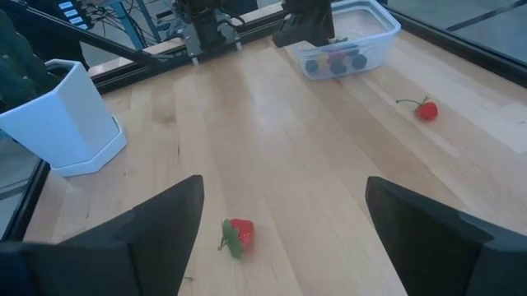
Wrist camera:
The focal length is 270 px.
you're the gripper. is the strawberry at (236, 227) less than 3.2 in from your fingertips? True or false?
false
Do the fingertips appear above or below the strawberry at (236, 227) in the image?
The fingertips appear above the strawberry at (236, 227) in the image.
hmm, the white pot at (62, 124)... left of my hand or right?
For alignment with the white pot at (62, 124), the direction of travel is left.
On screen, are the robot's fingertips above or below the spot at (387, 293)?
The robot's fingertips appear above the spot at (387, 293) in the photo.
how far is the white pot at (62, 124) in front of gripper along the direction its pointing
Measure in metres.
For the fingertips to be even with the white pot at (62, 124), the arm must advance 0.251 m.
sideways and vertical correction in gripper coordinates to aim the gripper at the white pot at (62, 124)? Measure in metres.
Aligning the claw with the white pot at (62, 124) in the tool frame takes 0.286 m left and 0.043 m down.
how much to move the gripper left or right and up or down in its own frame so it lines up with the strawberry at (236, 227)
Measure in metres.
To center the strawberry at (236, 227) on the tool axis, the gripper moves 0.038 m left and 0.118 m down.
